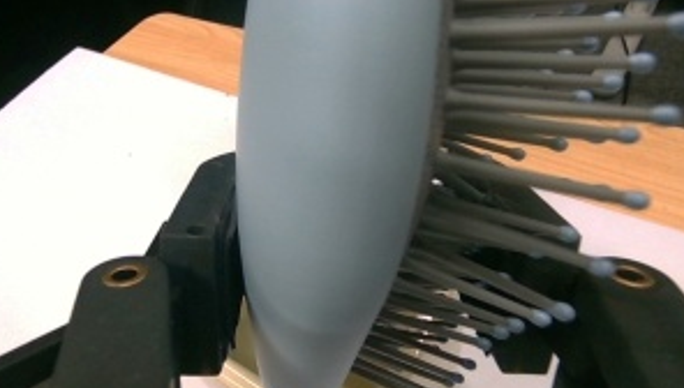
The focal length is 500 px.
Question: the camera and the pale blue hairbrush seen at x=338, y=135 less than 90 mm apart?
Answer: Yep.

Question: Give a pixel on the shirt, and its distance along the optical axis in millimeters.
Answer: No shirt in view.

